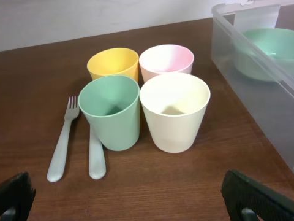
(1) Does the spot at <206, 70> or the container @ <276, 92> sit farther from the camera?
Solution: The spot at <206, 70> is the farther one.
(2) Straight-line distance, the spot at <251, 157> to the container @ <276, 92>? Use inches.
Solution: 3.3 in or so.
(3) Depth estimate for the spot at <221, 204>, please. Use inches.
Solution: Estimated at 8.6 in.
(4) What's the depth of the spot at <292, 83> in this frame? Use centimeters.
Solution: Estimated at 20.4 cm.
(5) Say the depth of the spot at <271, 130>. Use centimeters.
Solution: 26.4 cm.
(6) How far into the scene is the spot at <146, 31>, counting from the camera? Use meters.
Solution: I'd estimate 0.560 m.
